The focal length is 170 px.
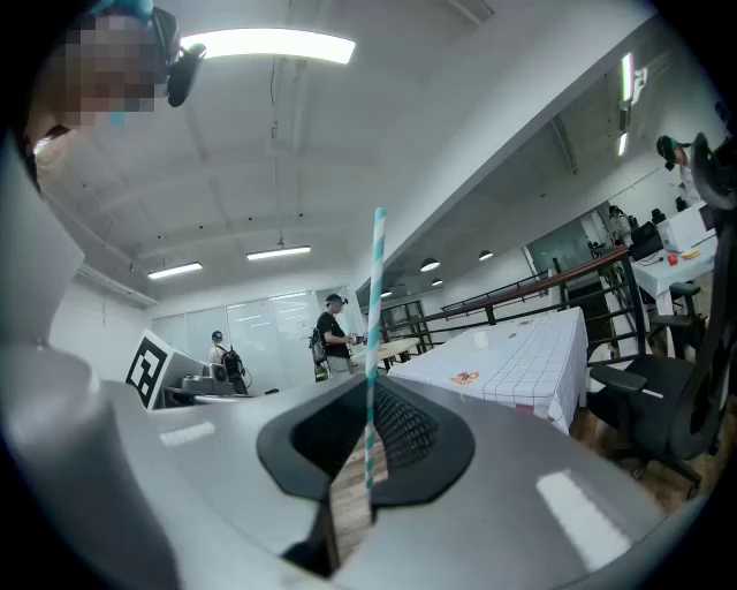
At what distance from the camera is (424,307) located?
7.310 m

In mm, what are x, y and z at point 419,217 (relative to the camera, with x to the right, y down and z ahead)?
(627, -953, 2104)

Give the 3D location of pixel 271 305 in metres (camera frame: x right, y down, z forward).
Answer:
(-2.328, 0.347, 3.728)

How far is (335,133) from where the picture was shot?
1.973 metres

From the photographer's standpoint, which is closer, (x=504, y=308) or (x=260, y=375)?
(x=260, y=375)

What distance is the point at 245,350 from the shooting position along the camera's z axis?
3269 millimetres

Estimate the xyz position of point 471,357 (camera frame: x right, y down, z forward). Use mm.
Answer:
(555, 369, 851)

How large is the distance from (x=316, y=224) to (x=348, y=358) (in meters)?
2.965

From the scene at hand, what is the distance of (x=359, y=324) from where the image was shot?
438.5 cm

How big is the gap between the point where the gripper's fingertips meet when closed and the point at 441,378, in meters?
0.802

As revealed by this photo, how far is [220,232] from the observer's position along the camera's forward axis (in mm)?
2765

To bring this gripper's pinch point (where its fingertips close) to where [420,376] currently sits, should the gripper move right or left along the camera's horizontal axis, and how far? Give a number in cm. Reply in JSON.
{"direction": "right", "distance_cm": 27.4}

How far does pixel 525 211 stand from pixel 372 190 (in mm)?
5126

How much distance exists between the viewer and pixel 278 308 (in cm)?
377.2

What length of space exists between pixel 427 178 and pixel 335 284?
3.238 metres

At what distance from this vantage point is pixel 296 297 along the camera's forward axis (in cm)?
398.1

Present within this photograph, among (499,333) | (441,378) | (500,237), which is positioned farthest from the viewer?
(500,237)

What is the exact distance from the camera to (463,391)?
580 millimetres

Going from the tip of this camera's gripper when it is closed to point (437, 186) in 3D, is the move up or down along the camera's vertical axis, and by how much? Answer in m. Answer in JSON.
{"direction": "up", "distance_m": 1.262}

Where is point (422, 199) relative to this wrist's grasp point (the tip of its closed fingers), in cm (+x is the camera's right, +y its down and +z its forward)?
(65.3, -120.9, 191.0)

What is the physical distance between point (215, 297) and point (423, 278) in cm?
703.9

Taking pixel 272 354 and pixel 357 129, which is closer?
pixel 357 129

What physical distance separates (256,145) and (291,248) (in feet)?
5.873

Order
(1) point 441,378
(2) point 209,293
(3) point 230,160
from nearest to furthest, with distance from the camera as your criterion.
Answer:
(1) point 441,378, (3) point 230,160, (2) point 209,293

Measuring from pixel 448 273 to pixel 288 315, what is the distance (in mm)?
6162

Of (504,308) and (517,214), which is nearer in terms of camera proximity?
(517,214)

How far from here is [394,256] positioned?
296.9cm
